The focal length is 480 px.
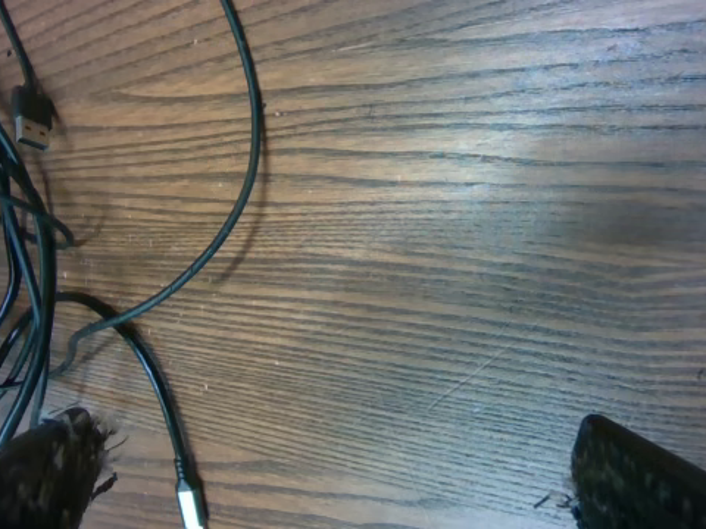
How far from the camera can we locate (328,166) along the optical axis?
6.77 inches

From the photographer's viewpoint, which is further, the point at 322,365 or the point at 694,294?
the point at 322,365

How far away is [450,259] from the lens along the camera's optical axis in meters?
0.161

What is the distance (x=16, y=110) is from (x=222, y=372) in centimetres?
14.8

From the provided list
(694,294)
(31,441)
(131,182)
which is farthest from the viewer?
(131,182)

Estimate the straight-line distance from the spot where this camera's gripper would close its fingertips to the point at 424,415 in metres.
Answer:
0.088

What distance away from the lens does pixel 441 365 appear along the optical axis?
0.169m

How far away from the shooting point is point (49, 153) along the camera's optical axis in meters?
0.229

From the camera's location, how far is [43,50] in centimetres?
21.8

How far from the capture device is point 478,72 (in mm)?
146

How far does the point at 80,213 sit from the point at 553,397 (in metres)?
0.221

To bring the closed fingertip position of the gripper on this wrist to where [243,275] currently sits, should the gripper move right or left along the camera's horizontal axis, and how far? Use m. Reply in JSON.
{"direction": "left", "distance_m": 0.043}

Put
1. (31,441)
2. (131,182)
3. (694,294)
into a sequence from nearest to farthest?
1. (31,441)
2. (694,294)
3. (131,182)

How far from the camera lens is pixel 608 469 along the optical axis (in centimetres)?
8.4

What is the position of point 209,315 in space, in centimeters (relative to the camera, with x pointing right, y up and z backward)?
(-6.3, -2.2, -20.7)

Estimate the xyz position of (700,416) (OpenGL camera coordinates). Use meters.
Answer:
(0.102, -0.044, -0.140)

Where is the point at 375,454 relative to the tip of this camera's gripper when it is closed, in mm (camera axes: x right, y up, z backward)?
(11, -40, -92)

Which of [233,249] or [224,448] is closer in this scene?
[233,249]

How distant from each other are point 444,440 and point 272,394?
0.073 metres

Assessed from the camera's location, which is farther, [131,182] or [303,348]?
[131,182]

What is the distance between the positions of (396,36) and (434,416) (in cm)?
13.2

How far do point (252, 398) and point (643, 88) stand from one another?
7.08 inches

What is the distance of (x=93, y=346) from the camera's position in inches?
9.54

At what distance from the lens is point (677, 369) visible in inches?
5.52

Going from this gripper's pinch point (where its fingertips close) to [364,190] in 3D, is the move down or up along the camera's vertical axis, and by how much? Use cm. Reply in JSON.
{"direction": "up", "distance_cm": 6.0}

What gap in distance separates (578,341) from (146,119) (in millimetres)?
188

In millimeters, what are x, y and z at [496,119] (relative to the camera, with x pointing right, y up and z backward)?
(44, 45, -147)
